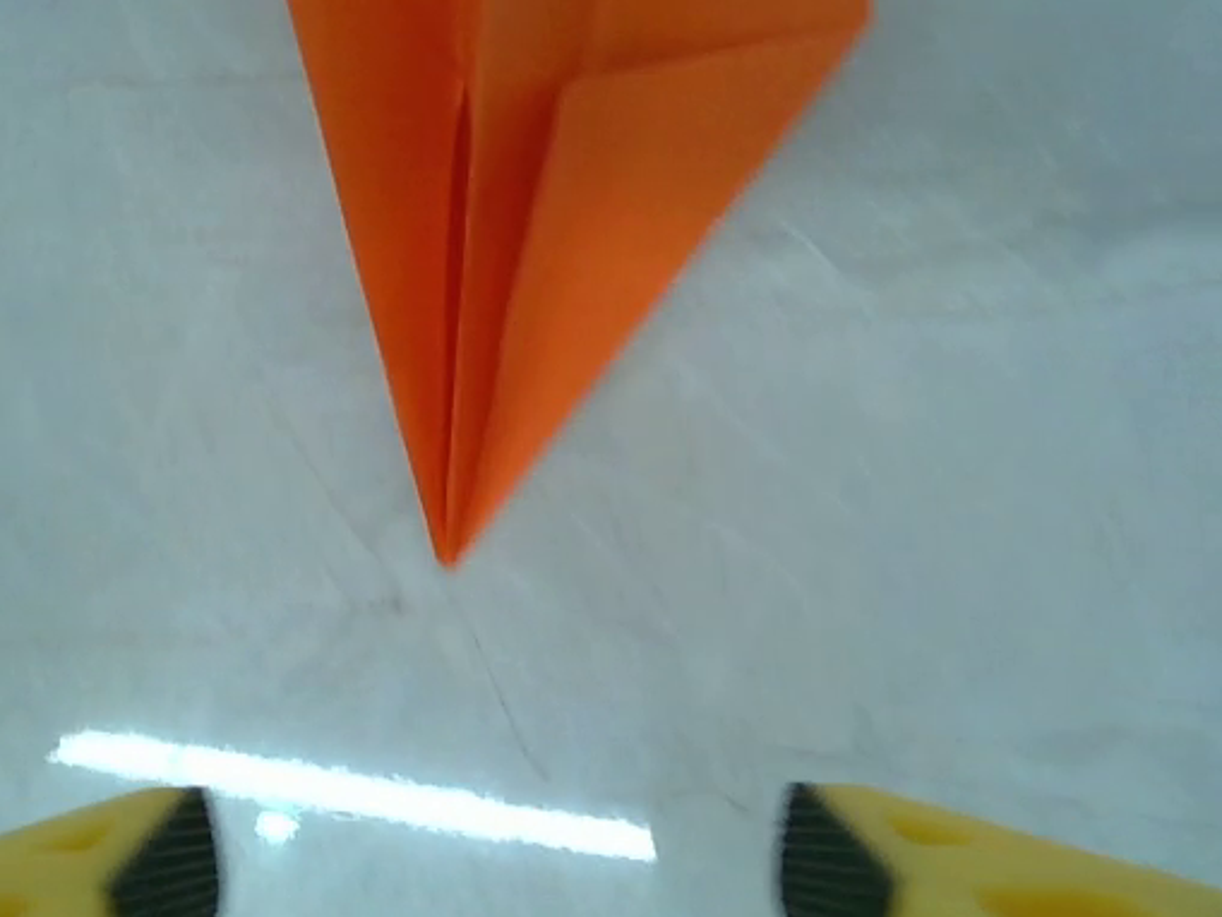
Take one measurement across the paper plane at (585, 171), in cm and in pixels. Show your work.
True size ≈ 9.2 cm
Opposite edges: (350, 234), (800, 114)
Apparent size = √((800 - 350)² + (234 - 114)²) = 466 px
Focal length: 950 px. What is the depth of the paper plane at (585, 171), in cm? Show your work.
Distance from the camera = focal length · true size / apparent size = 950 · 9.2 / 466 = 18.8 cm
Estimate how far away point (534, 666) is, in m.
0.210
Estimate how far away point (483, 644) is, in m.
0.210
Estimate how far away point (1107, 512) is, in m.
0.194
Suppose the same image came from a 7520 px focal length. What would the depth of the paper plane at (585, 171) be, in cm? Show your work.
Distance from the camera = focal length · true size / apparent size = 7520 · 9.2 / 466 = 148.5 cm
